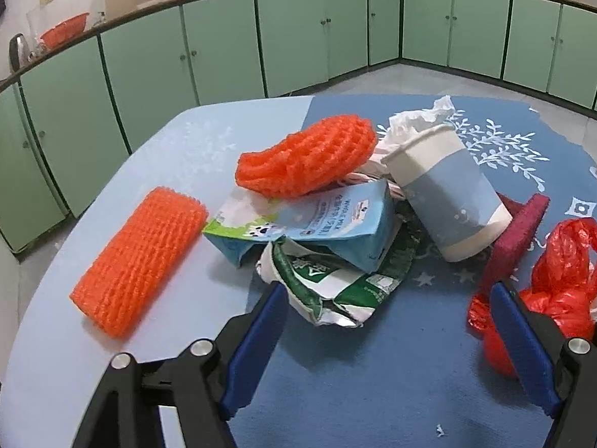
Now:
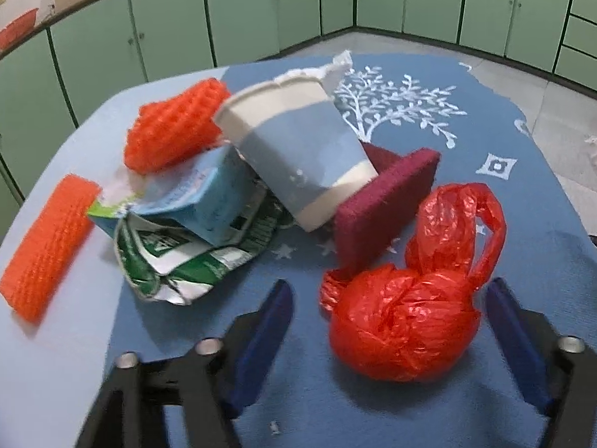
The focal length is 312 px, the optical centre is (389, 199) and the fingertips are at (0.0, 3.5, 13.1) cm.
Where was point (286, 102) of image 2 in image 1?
[441, 149]
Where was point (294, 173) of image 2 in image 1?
[459, 212]
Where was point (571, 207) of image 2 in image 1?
out of view
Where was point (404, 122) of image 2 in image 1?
[499, 166]
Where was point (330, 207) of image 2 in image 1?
[482, 241]
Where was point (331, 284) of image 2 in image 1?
[478, 306]
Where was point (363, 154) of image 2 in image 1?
[497, 197]
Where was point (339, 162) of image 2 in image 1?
[486, 204]
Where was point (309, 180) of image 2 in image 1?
[470, 219]
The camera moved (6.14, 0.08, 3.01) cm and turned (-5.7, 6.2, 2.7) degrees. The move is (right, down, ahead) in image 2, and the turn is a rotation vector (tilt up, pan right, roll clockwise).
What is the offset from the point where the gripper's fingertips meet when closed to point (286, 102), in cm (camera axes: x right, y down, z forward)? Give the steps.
Same point in image 1: (441, 149)
Lens distortion: too large to triangulate
Depth: about 14.4 cm
Right of the camera: about -5.1 cm
Down from the camera: about -4.8 cm
From the fingertips = (right, down, depth) - fingertips = (-5.1, -4.8, 14.4) - (0.0, 3.5, 13.1) = (-5.1, -8.3, 1.3) cm
Between the fingers? no
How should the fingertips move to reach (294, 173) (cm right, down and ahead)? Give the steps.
Same point in image 1: (459, 212)
Lens distortion: small
Without the rotation = (459, 212) rotated by (5.7, -6.2, -2.7) degrees = (424, 178)
Parallax in x = 424 - 294 = 130 px
Pixels from centre = 424 - 389 = 35 px
Depth = (focal length * move right - pixels from centre * move ahead) / parallax = (312 * 6.14 - 35 * 3.01) / 130 = (1915.68 - 105.35) / 130 = 1810.33 / 130 = 13.9 cm
Right of the camera = (x - centre x) * depth / focal length = (294 - 389) * 13.9 / 312 = -4.2 cm
Down from the camera = (y - centre y) * depth / focal length = (173 - 199) * 13.9 / 312 = -1.2 cm
From the fingertips = (right, down, depth) - fingertips = (-4.2, -1.2, 13.9) - (0.0, 3.5, 13.1) = (-4.2, -4.7, 0.8) cm
Between the fingers? no
